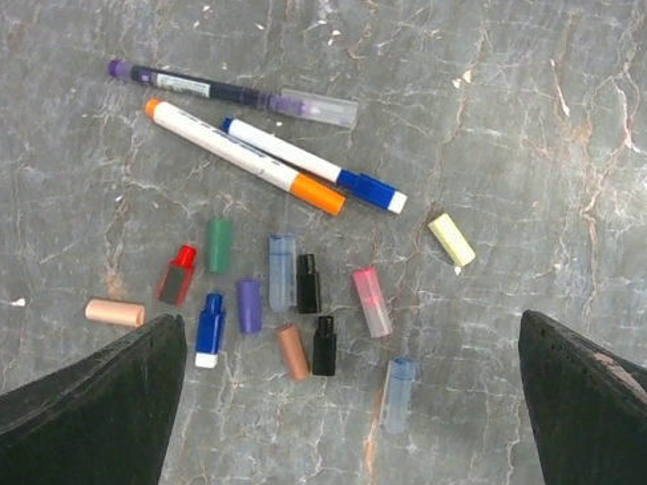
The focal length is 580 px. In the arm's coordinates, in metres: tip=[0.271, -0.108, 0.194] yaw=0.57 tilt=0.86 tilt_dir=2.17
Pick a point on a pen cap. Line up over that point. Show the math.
Pen cap: pixel (366, 279)
Spot straight below the gripper: (363, 279)
Error right in the image ~ 0.001 m
Error up in the image ~ -0.001 m
Image right, in the arm's axes = (cos(yaw), sin(yaw)) = (cos(0.57), sin(0.57)) = (0.842, 0.540)
Image up, in the arm's axes = (-sin(yaw), cos(yaw)) = (-0.540, 0.842)
Move = error right * image right + error up * image up = 0.001 * (0.842, 0.540) + (-0.001) * (-0.540, 0.842) = (0.001, 0.000) m
Goal = tip + move = (0.271, -0.108) + (0.001, 0.000) = (0.272, -0.108) m
Length of the move = sqrt(0.001**2 + 0.000**2) = 0.001 m
Already lined up (within 0.02 m)? 0.001 < 0.02, so yes
